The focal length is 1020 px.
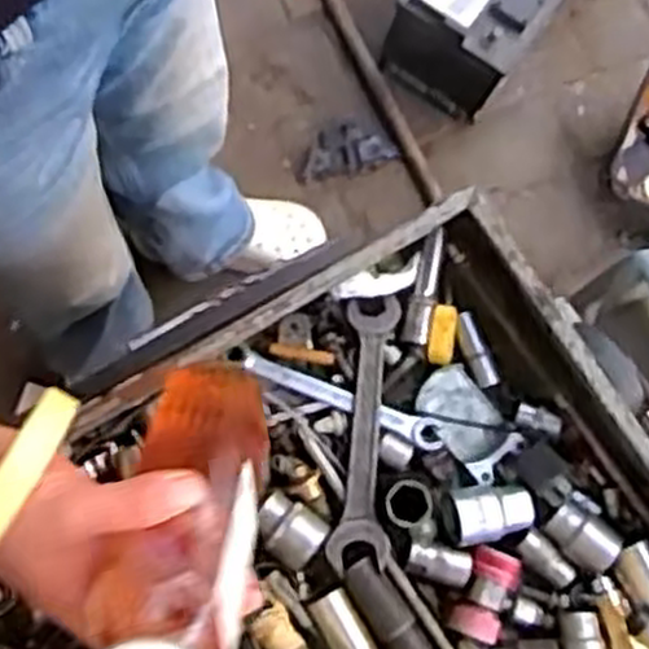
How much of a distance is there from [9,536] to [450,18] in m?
1.013

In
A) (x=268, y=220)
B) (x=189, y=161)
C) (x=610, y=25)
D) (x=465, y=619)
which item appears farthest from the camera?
(x=610, y=25)

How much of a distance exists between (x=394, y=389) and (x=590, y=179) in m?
0.860

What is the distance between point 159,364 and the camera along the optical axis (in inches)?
23.55

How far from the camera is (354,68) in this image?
144.4cm

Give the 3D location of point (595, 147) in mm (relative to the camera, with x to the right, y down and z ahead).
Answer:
(372, -246, 1433)

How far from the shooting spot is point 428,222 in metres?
0.634

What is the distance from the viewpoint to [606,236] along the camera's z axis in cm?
143.2

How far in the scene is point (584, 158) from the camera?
4.709 ft

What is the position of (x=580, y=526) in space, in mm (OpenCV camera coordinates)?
(155, 122, 635)

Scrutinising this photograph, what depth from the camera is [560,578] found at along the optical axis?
63.7 cm

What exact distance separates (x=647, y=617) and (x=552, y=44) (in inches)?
41.52

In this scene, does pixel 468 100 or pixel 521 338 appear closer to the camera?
pixel 521 338

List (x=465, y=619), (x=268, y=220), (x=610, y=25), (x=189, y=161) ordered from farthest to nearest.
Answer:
1. (x=610, y=25)
2. (x=268, y=220)
3. (x=189, y=161)
4. (x=465, y=619)

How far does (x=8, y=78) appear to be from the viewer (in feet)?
1.422

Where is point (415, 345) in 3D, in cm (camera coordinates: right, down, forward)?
(5.7, 1.3, 66.0)

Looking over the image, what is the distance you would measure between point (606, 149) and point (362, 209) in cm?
34.6

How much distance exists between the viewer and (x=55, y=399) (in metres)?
0.435

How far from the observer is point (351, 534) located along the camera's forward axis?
2.041 feet

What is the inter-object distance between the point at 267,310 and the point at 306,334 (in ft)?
0.163

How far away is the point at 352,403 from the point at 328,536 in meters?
0.085

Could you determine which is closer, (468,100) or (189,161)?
(189,161)

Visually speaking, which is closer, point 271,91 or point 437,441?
point 437,441
